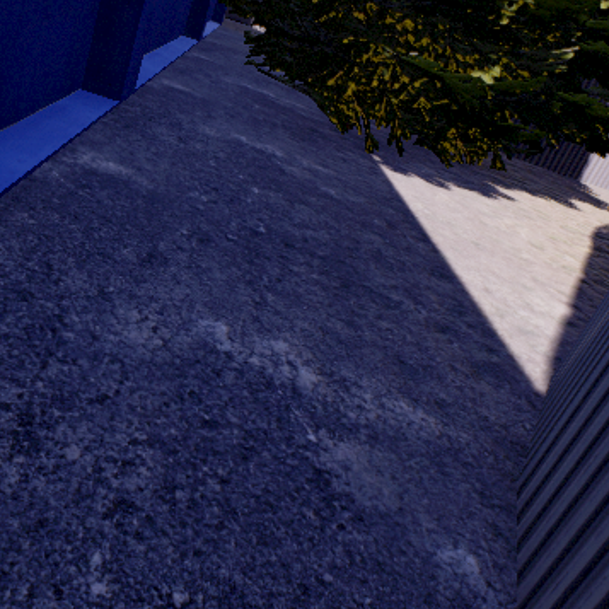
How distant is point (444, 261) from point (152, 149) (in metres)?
3.30

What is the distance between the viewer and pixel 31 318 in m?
2.72

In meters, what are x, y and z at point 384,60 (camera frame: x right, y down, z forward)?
(1.28, -3.95, 8.42)

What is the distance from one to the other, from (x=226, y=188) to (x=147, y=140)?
1212mm

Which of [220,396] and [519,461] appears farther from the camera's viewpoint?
[519,461]

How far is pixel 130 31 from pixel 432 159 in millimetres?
6871

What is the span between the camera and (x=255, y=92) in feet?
35.3

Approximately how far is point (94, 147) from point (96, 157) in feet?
0.91

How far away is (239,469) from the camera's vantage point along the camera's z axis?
8.16 ft

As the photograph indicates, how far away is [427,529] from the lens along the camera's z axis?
2.65 m

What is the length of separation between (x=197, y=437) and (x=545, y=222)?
27.7ft

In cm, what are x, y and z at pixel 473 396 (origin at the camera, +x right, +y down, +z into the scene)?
(106, 55, 376)

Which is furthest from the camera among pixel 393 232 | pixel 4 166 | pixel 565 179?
pixel 565 179

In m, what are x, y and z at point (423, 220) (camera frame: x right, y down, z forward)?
(1.46, -1.09, 6.90)

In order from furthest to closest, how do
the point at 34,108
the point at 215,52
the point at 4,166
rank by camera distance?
1. the point at 215,52
2. the point at 34,108
3. the point at 4,166

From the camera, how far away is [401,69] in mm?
8574

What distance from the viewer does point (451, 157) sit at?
1146 centimetres

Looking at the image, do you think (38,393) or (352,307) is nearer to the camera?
(38,393)

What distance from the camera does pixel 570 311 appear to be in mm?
5930

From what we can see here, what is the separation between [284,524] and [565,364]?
2546mm

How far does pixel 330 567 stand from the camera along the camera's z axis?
229 centimetres

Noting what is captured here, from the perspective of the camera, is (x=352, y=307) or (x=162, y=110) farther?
(x=162, y=110)

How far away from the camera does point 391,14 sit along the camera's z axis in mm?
8925
